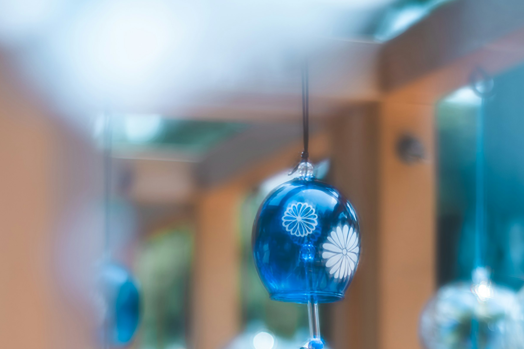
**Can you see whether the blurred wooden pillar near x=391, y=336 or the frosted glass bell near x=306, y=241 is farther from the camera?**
The blurred wooden pillar is further away.

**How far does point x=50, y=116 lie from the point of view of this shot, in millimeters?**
Close to 812 millimeters.

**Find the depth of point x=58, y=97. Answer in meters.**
0.82 meters from the camera.

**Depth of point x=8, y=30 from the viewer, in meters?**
Approximately 0.81 meters.

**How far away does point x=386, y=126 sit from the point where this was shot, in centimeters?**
155 centimeters.

